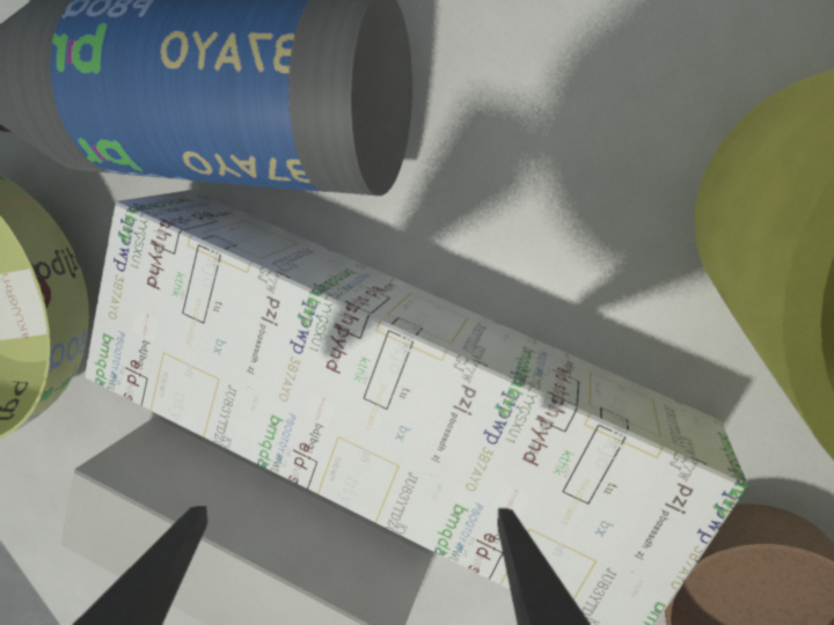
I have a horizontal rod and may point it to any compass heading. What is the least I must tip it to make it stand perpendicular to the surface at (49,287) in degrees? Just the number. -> 1
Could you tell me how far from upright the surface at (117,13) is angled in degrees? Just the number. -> 48
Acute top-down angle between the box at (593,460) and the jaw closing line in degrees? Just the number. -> 19
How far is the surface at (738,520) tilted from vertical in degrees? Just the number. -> 5
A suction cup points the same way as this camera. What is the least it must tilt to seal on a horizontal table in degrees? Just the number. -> 22
